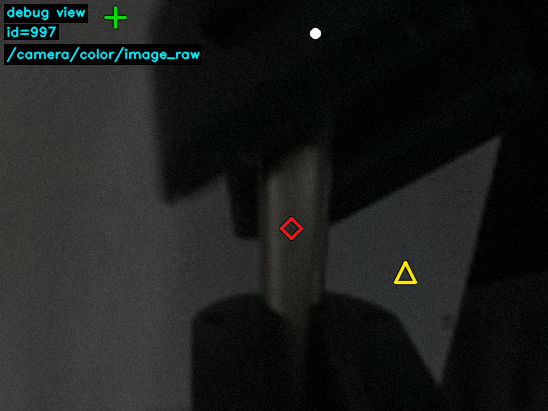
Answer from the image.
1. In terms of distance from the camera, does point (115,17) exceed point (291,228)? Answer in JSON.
{"answer": true}
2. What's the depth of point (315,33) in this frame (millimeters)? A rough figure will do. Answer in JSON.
{"answer_mm": 77}
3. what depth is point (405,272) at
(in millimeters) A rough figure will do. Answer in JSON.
{"answer_mm": 169}
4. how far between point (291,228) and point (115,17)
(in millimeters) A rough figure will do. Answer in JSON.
{"answer_mm": 77}
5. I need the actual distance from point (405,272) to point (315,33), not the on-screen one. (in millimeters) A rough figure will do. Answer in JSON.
{"answer_mm": 99}
